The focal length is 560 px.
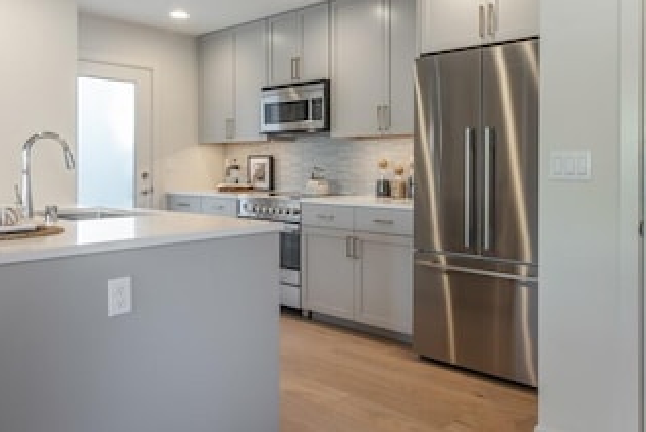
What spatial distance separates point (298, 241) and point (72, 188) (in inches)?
62.7

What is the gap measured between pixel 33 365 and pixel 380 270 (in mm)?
2342

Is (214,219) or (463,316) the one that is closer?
(214,219)

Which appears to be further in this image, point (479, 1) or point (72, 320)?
point (479, 1)

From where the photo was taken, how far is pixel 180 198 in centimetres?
543

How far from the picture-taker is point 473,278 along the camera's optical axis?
309 centimetres

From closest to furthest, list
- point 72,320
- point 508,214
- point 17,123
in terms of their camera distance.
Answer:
point 72,320 < point 508,214 < point 17,123

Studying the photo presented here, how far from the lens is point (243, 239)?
2.28m

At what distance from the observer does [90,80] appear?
5.00 meters

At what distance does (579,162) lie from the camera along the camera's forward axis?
2103 mm

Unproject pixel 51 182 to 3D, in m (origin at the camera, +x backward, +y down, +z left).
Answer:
(-3.79, -0.24, 1.73)

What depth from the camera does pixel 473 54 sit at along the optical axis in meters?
2.98

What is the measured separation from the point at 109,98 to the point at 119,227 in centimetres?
329

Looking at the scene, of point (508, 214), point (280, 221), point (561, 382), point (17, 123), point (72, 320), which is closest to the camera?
point (72, 320)

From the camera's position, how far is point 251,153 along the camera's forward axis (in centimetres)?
566

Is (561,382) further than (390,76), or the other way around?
(390,76)

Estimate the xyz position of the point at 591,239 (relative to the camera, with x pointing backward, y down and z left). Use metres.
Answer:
(-2.10, 0.09, -1.04)

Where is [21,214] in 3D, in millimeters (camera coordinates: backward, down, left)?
(-2204, -18, 1107)

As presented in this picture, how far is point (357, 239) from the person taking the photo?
12.8ft

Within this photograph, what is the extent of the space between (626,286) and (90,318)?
1.84 metres

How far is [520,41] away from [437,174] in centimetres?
87

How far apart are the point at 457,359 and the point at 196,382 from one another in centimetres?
162

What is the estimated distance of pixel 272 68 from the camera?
487 centimetres
